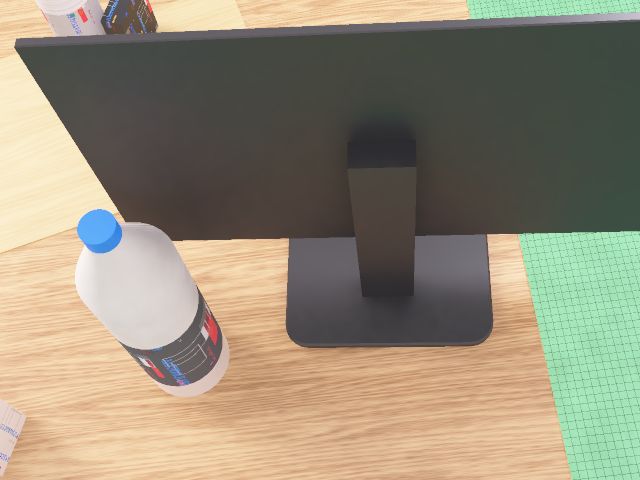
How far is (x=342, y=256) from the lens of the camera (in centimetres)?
95.2

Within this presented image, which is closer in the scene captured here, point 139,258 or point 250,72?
point 250,72

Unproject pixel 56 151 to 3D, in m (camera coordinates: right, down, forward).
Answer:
(-0.323, -0.108, 1.056)

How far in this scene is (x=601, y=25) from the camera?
0.57 m

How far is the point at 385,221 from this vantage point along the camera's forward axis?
30.24 inches

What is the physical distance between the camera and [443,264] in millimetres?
937

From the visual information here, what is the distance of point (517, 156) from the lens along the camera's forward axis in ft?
2.35

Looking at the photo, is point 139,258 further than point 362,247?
No

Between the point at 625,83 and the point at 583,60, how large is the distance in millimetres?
45

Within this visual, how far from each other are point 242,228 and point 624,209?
0.36 metres

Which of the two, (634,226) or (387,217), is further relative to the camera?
(634,226)

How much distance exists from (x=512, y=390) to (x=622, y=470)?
0.76 m

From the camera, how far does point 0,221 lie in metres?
1.02

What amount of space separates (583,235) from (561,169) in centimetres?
104.1

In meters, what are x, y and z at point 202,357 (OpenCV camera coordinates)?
(-0.114, 0.114, 0.838)

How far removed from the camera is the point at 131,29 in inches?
41.42

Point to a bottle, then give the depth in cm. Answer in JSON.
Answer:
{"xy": [150, 303], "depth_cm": 69.8}

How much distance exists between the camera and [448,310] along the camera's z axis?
91.3 cm
